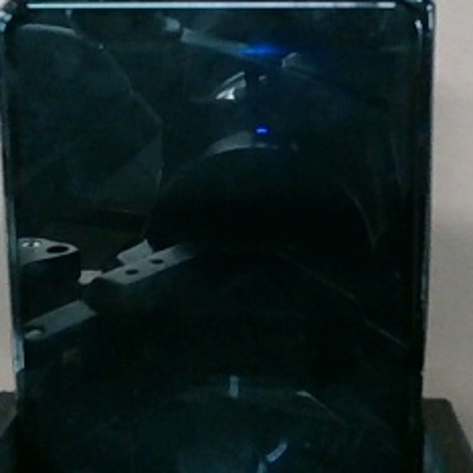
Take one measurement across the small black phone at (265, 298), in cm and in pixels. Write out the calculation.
Physical size ≈ 6.7 cm
Edges: (11, 298), (425, 298)
Apparent size = 425 - 11 = 414 px
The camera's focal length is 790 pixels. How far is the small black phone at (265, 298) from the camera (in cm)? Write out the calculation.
Depth = focal length · physical size / apparent size = 790 · 6.7 / 414 = 12.8 cm
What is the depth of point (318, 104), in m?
0.120
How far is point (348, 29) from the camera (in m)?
0.118
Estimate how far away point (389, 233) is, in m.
0.124
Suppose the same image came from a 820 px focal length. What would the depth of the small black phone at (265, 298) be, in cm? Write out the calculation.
Depth = focal length · physical size / apparent size = 820 · 6.7 / 414 = 13.3 cm
